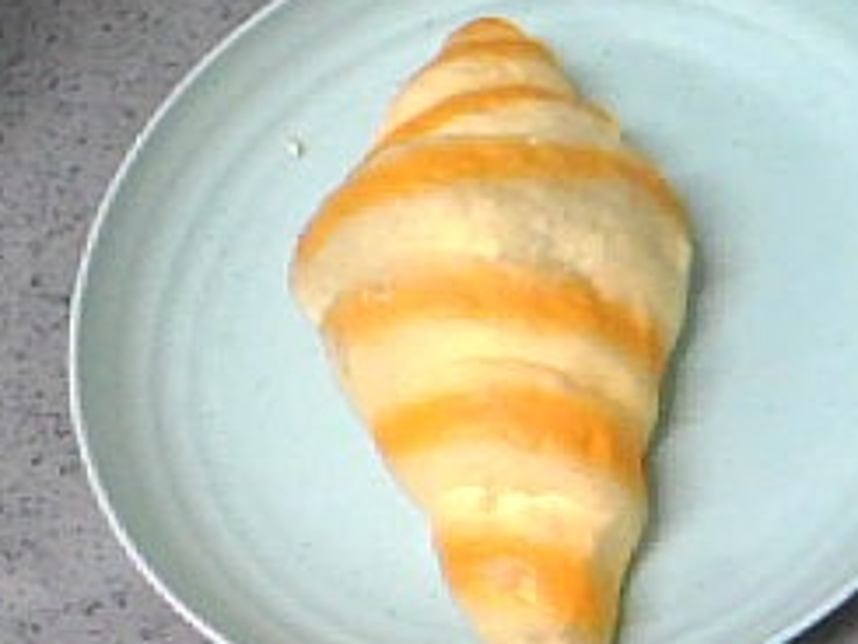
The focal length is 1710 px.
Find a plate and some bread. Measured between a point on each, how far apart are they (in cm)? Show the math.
Plate: at (814, 127), depth ≈ 38.3 cm
Bread: at (488, 278), depth ≈ 33.2 cm
Offset across the image ≈ 8.2 cm
Depth offset = 38.3 - 33.2 = 5.1 cm
Total distance = sqrt(offset across the image^2 + depth offset^2) = sqrt(8.2^2 + 5.1^2) = 9.7 cm
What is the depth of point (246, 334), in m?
0.390
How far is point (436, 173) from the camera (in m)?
0.340
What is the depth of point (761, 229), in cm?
37.6
